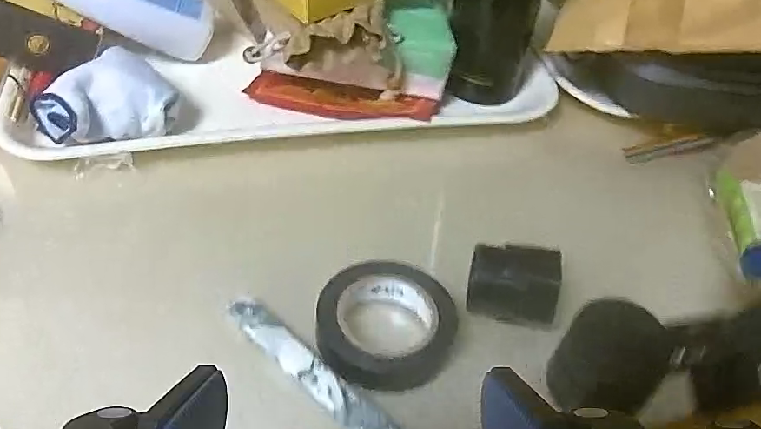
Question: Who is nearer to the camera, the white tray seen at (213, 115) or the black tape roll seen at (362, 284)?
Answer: The black tape roll.

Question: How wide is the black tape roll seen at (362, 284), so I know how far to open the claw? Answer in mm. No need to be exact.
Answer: 71 mm.

